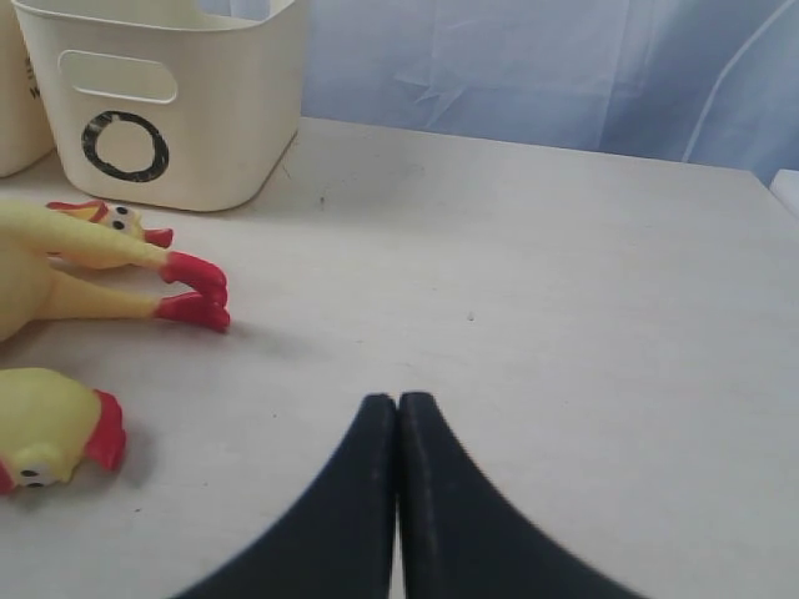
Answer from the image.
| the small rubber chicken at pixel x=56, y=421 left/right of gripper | left |
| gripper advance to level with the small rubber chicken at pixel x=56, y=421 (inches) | 5.4 |
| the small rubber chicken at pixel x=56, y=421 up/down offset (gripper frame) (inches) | down: 3.4 |
